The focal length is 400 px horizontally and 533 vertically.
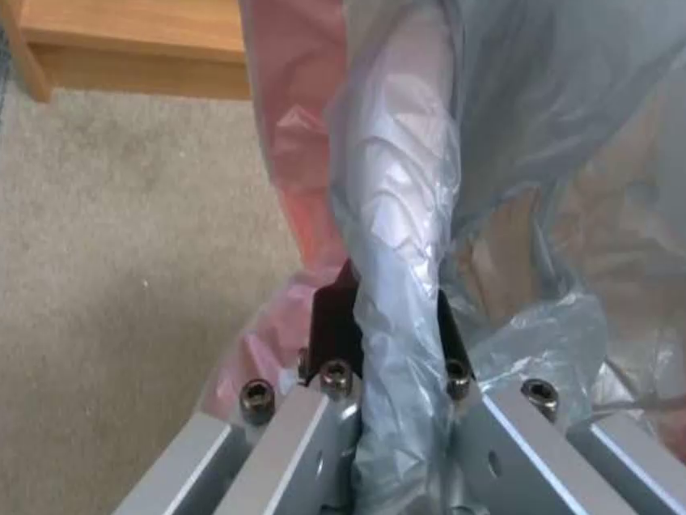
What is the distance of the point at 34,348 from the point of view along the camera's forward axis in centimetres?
32.3

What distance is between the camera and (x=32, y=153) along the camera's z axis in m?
0.375

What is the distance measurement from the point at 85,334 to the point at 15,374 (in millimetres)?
53

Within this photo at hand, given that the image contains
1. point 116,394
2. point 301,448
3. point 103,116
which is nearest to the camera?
point 301,448

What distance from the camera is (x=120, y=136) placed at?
15.99 inches

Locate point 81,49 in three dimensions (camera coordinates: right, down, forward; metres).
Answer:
(-0.251, -0.149, 0.378)

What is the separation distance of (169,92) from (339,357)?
1.341 feet

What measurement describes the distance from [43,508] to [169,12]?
0.345 metres

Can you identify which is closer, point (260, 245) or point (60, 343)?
point (60, 343)

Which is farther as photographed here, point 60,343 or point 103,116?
point 103,116

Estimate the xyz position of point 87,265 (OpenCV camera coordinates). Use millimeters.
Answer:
(-233, 5, 357)

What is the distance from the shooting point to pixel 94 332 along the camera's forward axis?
1.115 feet

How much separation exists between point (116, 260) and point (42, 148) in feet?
0.377

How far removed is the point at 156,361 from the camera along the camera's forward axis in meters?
0.347

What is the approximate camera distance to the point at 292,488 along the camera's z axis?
7.3 cm

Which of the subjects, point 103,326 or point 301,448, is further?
point 103,326

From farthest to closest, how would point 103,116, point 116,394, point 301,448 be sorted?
point 103,116
point 116,394
point 301,448

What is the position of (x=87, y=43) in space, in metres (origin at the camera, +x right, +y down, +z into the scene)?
(-0.236, -0.148, 0.364)

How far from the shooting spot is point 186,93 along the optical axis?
440 millimetres

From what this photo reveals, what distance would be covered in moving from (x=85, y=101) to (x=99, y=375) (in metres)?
0.219

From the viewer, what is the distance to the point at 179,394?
0.343m

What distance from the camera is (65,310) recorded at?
1.113 feet

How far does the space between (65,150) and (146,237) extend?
0.348 ft
